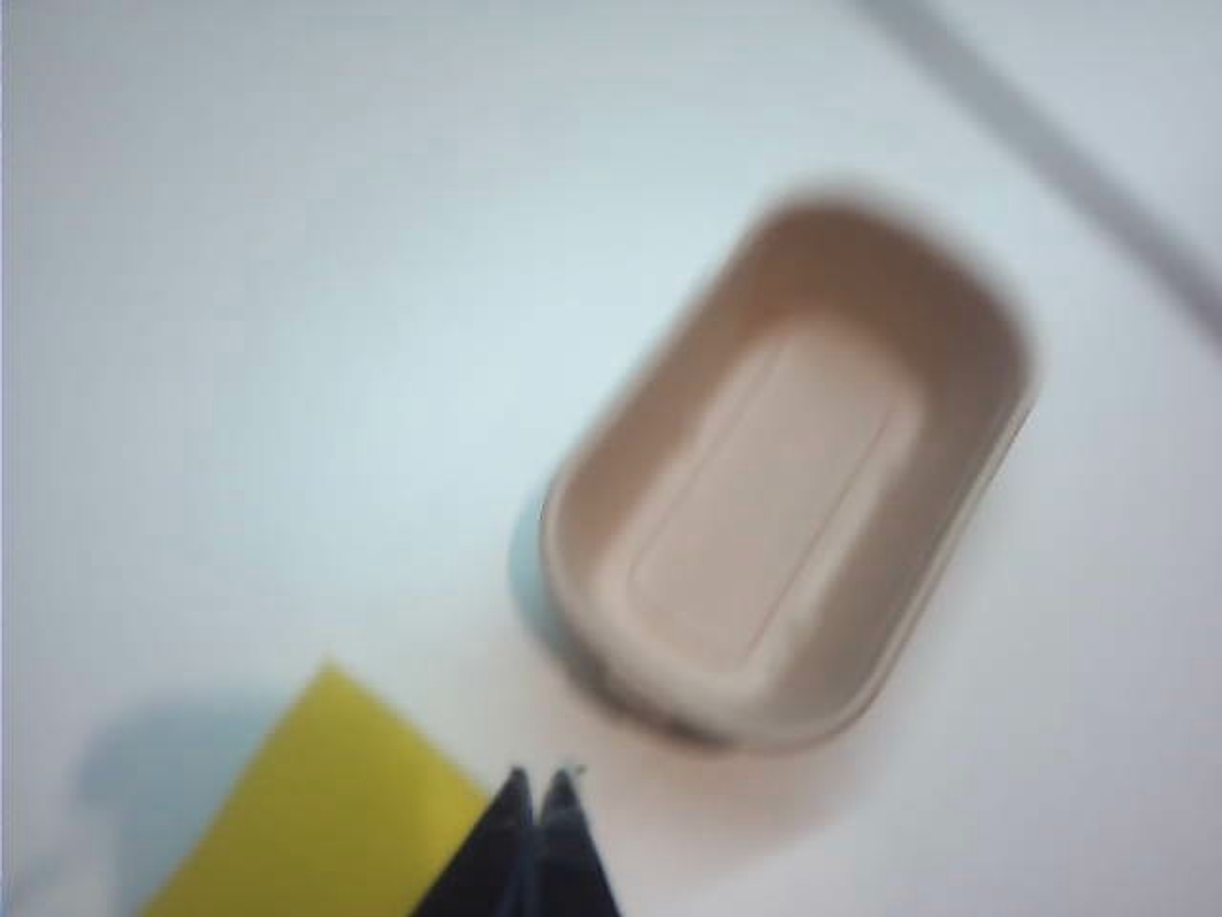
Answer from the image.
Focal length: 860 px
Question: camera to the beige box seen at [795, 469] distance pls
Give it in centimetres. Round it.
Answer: Around 33 centimetres.

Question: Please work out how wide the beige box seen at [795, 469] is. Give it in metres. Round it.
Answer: Around 0.12 metres.

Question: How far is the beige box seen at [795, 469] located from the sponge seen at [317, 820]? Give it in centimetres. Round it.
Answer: Around 20 centimetres.

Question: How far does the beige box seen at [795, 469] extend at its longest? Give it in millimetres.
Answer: Around 198 millimetres.

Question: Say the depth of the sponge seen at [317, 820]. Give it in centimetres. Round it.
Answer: Around 24 centimetres.

